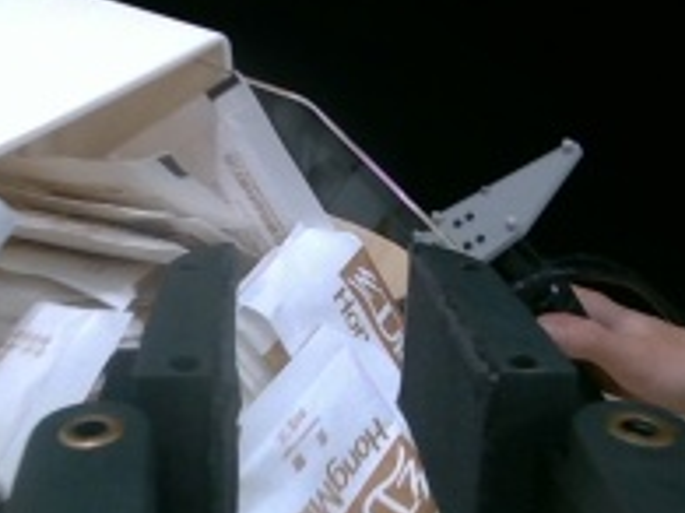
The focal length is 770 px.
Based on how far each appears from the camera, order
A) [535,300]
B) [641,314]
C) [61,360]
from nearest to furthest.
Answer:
[61,360] → [535,300] → [641,314]

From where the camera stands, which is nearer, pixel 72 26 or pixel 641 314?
pixel 72 26

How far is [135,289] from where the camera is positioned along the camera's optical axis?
6.72 inches

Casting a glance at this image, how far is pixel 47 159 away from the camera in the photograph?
171 millimetres

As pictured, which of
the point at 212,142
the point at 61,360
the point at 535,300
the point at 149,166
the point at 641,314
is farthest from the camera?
the point at 641,314

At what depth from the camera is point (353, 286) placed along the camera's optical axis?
18.7 centimetres

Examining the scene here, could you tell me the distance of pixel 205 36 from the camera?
18.9 cm

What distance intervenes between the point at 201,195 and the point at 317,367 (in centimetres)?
4.9

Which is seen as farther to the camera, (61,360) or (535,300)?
(535,300)

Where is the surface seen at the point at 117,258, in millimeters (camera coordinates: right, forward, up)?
(-53, 175, 0)

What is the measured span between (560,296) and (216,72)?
261 millimetres

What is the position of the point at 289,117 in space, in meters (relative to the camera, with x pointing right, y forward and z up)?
(-0.014, 0.195, 0.035)

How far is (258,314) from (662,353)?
31.5 cm

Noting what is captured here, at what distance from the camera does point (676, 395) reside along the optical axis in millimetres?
418

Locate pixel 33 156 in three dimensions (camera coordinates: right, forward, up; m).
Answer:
(-0.075, 0.179, 0.025)

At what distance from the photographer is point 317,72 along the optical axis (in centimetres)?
100.7

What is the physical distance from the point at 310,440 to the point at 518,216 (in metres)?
0.265

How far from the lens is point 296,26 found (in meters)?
1.002

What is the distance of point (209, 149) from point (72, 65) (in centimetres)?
4.7

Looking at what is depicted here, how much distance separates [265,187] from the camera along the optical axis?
200mm

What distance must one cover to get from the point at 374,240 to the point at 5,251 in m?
0.094

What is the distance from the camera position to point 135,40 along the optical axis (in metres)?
0.179
